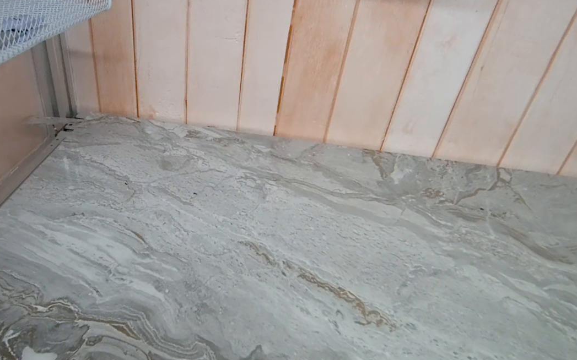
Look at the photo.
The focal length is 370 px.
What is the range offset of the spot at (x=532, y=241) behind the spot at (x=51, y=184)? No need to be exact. 64 millimetres
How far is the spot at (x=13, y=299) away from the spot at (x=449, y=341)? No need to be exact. 295 millimetres
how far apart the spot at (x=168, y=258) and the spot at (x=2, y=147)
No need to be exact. 266 millimetres
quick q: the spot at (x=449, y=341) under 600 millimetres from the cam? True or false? true
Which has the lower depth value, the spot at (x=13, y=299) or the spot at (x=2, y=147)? the spot at (x=13, y=299)
